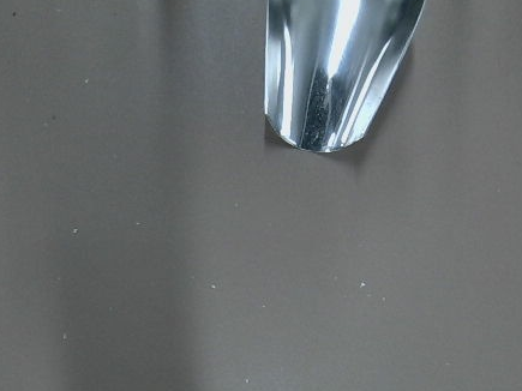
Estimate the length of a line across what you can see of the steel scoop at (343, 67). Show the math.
Actual size ~ 8.8 cm
Edge pixels: (263, 67), (400, 67)
Apparent size = 400 - 263 = 137 px
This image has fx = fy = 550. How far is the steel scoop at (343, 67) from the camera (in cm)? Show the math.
Distance = focal length * actual size / apparent size = 550 * 8.8 / 137 = 35.3 cm
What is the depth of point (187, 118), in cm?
38.1
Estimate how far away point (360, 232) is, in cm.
38.2
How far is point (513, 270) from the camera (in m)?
0.383
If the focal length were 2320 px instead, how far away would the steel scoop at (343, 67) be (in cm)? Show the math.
Distance = focal length * actual size / apparent size = 2320 * 8.8 / 137 = 149.0 cm
